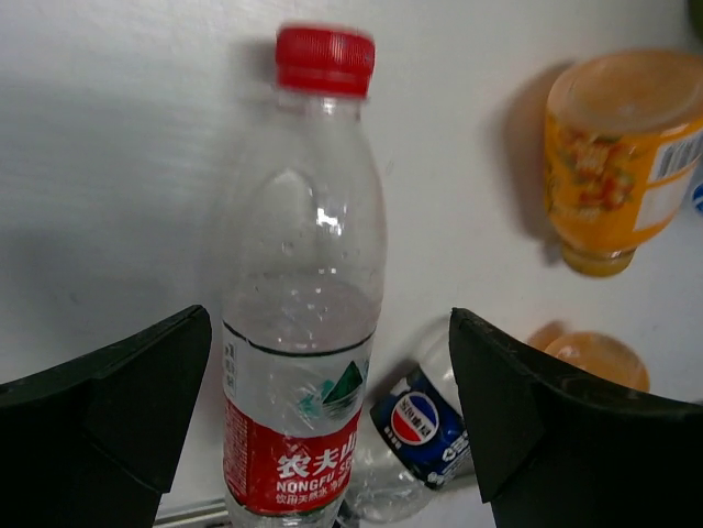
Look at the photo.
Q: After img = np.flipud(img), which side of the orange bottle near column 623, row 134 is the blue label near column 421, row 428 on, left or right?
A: Left
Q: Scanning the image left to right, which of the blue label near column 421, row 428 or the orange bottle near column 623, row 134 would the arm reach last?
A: The orange bottle
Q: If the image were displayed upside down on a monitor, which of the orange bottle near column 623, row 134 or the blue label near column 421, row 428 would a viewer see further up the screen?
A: The blue label
